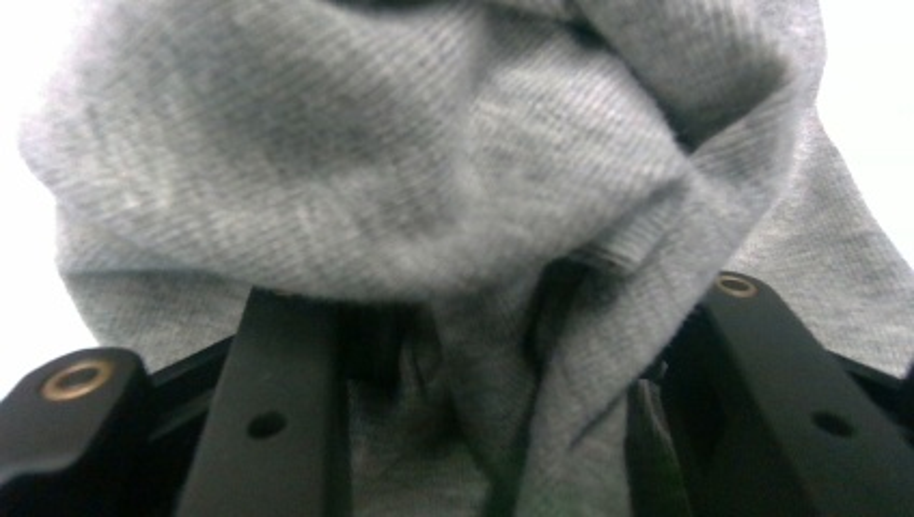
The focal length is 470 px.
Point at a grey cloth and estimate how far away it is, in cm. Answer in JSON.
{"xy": [363, 151], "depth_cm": 6.6}
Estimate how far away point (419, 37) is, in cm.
6.3
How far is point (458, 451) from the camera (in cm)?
9.1
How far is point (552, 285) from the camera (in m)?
0.081
